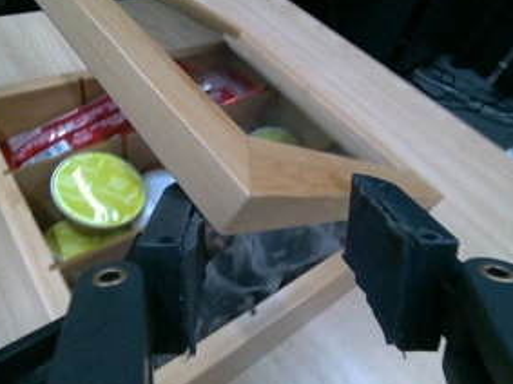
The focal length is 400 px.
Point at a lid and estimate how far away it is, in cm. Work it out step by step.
Pixel: (96, 182)
Endpoints: (51, 190), (144, 190)
Apparent span = 144 - 51 = 93 px
Actual span ≈ 5.1 cm
Depth = focal length · actual span / apparent span = 400 · 5.1 / 93 = 21.9 cm
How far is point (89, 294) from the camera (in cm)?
6.1
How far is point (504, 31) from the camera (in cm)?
183.7
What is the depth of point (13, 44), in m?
0.419
